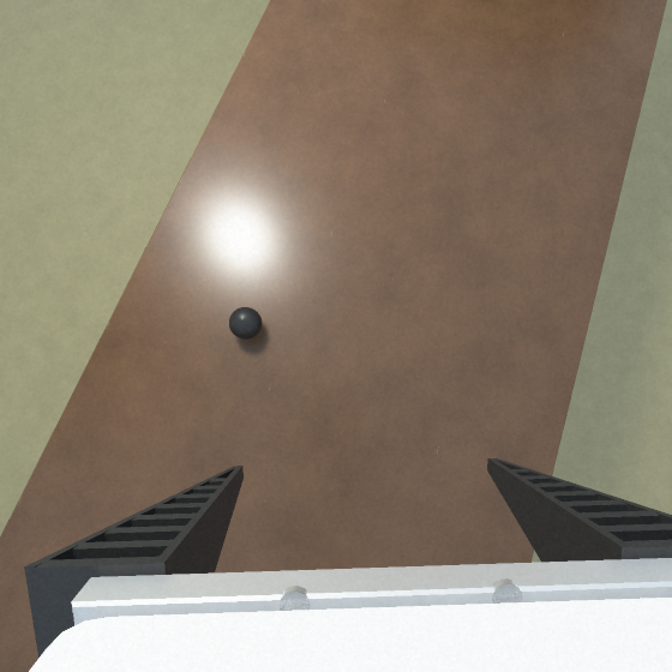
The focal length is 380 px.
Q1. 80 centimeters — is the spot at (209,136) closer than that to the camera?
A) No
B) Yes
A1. B

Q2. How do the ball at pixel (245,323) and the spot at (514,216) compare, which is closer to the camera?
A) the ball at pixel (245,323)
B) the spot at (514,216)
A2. A

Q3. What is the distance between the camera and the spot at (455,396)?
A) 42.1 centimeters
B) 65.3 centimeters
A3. A

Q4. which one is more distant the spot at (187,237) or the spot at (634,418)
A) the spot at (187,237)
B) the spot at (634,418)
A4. B

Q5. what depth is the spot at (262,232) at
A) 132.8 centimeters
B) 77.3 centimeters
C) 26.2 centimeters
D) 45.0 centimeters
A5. D

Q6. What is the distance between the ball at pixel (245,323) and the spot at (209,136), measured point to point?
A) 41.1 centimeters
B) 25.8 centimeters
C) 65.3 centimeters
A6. B

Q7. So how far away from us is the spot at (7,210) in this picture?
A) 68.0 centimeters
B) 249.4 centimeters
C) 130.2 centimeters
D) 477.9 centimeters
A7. C

